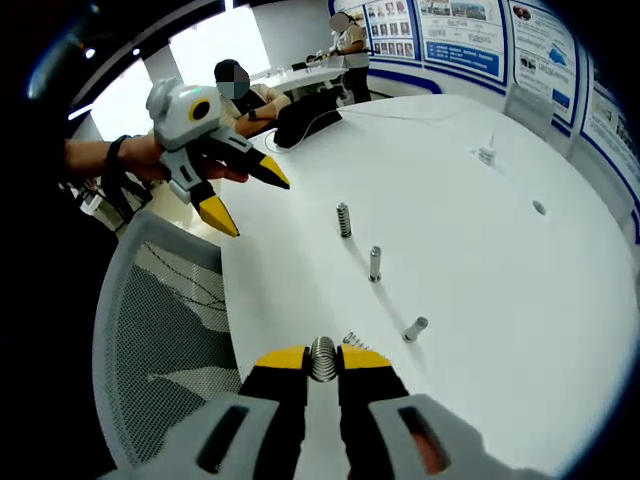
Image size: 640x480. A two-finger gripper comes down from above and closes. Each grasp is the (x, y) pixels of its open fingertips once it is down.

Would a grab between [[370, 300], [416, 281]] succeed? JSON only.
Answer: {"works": false, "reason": "misses"}

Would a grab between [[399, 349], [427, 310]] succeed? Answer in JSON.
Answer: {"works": true}

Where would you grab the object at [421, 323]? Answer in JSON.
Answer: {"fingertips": [[390, 340], [437, 319]]}

